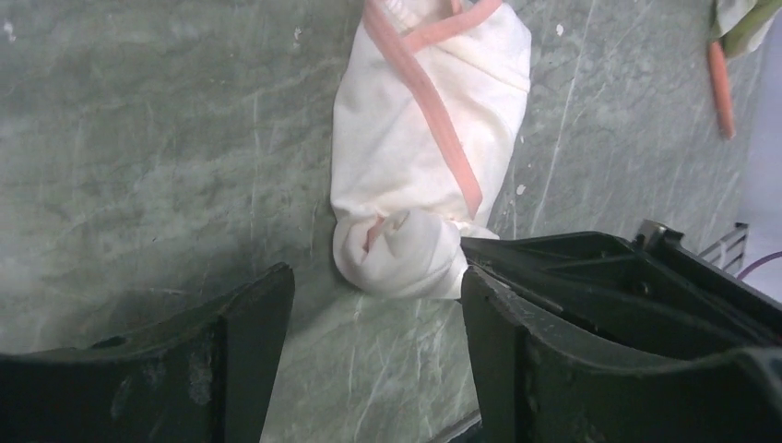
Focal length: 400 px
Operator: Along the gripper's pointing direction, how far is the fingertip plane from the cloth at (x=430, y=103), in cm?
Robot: 5.6 cm
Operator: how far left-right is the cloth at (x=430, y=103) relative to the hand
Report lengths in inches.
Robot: right by 0.8 in
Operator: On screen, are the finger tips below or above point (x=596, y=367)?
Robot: above
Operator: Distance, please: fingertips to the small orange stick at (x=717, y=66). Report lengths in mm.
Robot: 431 mm
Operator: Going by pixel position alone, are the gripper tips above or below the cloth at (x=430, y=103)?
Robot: below
